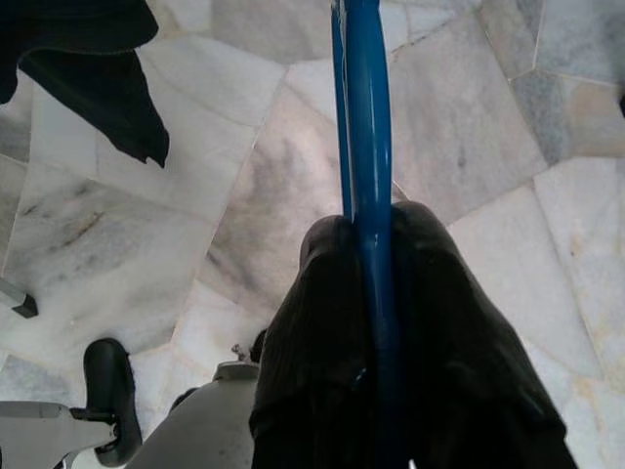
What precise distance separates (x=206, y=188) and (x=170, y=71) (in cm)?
22.3

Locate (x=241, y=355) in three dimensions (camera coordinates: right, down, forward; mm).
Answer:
(-115, 203, 638)

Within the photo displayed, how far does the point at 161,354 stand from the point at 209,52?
526 mm

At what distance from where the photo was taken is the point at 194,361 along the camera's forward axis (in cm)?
63.7

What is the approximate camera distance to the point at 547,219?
2.230ft

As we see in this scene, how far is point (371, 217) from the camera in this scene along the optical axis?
76mm

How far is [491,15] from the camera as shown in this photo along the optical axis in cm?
73.0

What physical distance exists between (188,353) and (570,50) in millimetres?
855

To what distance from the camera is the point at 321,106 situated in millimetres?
697

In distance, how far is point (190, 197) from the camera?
2.206 ft

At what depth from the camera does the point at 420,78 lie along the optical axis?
711 millimetres

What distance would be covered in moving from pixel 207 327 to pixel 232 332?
0.138 feet

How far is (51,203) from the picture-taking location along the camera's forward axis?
671 mm

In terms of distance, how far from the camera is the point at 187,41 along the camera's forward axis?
711 millimetres

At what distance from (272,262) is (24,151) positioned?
47.1 centimetres

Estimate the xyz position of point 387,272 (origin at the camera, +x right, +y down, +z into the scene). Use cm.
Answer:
(1.4, 0.8, 7.2)

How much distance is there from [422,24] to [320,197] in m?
0.375

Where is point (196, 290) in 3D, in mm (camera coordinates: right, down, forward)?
(-191, 101, 652)
